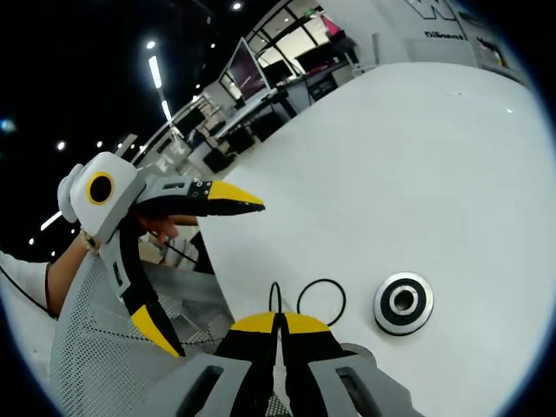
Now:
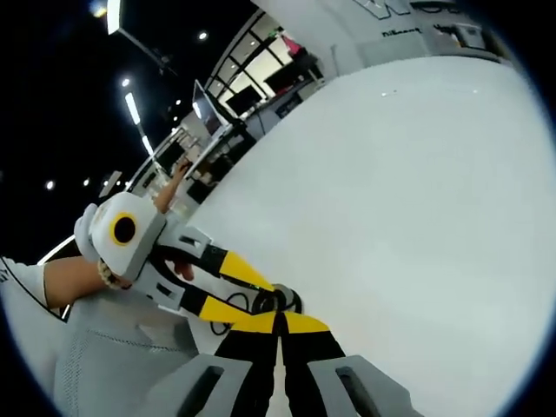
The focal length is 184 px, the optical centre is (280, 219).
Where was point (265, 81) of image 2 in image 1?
[296, 58]
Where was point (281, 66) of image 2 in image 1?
[315, 45]
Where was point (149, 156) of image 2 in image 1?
[167, 122]
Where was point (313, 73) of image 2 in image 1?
[349, 57]
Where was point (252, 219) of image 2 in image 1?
[322, 191]
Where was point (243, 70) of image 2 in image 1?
[274, 45]
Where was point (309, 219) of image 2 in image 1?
[408, 203]
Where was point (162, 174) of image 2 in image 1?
[177, 140]
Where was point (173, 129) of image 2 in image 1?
[194, 97]
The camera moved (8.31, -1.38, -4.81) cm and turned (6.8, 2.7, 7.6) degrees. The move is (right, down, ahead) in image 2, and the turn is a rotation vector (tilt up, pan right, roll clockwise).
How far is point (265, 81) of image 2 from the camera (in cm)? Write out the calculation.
Same point in image 1: (296, 58)
Lens distortion: too large to triangulate
Depth: about 255.5 cm
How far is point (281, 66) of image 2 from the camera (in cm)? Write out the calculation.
Same point in image 1: (315, 45)
Lens distortion: too large to triangulate
Depth: about 227.9 cm
